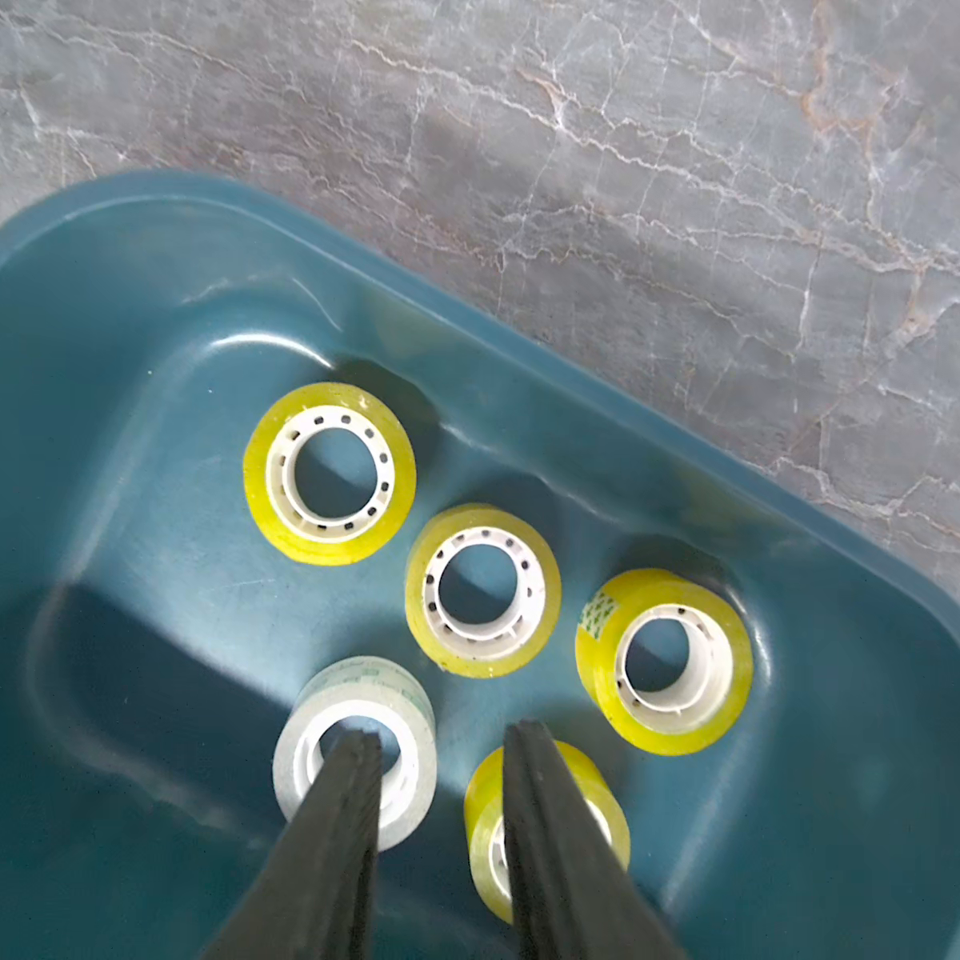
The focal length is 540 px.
where's the yellow tape roll at pixel (329, 542) from the tool tip, lateral vertical and depth
Answer in centimeters.
Answer:
3.2 cm left, 0.6 cm up and 6.0 cm forward
